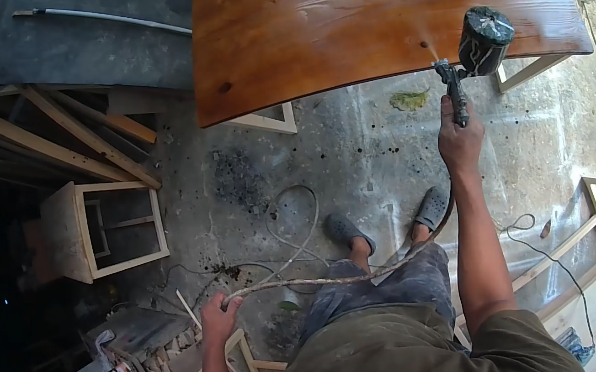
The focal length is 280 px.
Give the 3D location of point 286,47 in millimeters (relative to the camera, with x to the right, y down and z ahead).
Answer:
(-42, -353, 662)

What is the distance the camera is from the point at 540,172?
1043 millimetres

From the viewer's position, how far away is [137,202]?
1969 millimetres

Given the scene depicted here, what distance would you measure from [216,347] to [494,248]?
57.4cm

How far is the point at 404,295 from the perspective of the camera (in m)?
0.59

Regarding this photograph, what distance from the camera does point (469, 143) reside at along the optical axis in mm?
376

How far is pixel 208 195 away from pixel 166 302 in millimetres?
1203

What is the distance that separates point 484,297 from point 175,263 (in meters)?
1.94

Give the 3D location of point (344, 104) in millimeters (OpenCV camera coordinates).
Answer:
(222, -402, 1338)

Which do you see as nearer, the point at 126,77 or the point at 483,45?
the point at 483,45

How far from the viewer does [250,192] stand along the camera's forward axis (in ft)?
5.03

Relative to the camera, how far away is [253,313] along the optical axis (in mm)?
1622

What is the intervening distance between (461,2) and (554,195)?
1205mm

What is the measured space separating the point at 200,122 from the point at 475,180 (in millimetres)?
698

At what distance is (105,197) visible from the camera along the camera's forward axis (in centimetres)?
213.2

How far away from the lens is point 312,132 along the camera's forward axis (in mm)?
1401

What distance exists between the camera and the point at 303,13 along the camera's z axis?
0.64 meters

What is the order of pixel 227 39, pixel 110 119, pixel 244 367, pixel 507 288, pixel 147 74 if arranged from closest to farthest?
pixel 507 288
pixel 227 39
pixel 147 74
pixel 110 119
pixel 244 367

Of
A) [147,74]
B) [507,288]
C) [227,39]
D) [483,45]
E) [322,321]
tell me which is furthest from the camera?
[147,74]

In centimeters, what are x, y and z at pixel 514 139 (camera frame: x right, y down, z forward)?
(105.0, -22.6, 106.7)

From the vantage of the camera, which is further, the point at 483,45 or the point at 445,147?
the point at 445,147

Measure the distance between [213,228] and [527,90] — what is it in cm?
191.1

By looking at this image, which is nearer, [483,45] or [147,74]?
[483,45]
